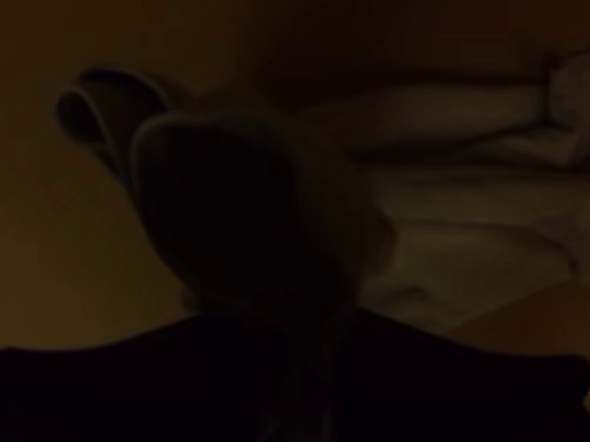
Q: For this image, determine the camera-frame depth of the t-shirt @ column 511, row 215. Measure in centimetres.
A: 24.2 cm
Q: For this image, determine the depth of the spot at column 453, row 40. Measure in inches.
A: 10.1 in
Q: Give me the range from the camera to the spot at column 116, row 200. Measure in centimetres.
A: 21.7 cm
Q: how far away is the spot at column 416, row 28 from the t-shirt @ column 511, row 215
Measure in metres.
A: 0.148 m
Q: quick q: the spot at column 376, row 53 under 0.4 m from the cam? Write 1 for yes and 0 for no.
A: 1
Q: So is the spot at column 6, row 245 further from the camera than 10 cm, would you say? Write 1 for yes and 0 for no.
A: 1
